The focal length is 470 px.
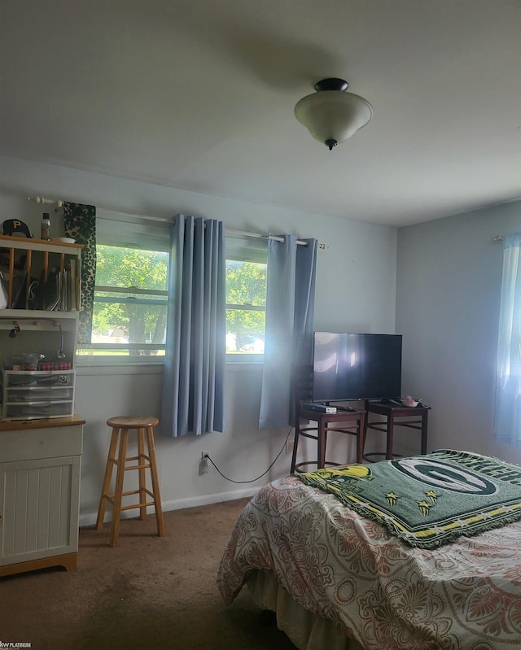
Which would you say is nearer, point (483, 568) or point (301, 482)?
point (483, 568)

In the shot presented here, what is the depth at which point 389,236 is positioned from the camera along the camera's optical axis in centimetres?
466

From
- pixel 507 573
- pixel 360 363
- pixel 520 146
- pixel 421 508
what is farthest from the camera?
pixel 360 363

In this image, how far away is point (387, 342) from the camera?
164 inches

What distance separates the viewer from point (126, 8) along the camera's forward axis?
159 centimetres

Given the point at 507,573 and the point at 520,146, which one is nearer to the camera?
the point at 507,573

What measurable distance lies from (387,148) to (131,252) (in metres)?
1.91

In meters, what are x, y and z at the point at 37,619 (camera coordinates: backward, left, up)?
(-2.13, 1.01, -1.34)

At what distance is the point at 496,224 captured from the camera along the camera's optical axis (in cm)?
377

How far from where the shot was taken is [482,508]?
1.92m

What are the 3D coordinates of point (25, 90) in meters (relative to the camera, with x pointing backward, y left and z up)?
(-2.15, 1.07, 1.07)

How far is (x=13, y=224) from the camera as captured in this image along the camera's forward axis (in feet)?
9.07

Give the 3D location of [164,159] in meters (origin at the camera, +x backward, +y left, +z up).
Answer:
(-2.96, 0.60, 1.04)

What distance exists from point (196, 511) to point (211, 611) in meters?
1.30

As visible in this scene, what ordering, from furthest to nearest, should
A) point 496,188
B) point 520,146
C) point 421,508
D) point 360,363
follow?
1. point 360,363
2. point 496,188
3. point 520,146
4. point 421,508

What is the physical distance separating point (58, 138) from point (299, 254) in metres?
2.07

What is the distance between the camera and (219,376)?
3.56 meters

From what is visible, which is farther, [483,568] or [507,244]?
[507,244]

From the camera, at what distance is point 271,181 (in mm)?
3338

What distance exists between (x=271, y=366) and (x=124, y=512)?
1.54m

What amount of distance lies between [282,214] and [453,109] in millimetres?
1979

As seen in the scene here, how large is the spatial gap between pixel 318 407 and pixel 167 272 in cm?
156

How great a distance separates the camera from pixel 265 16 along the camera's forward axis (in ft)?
5.26
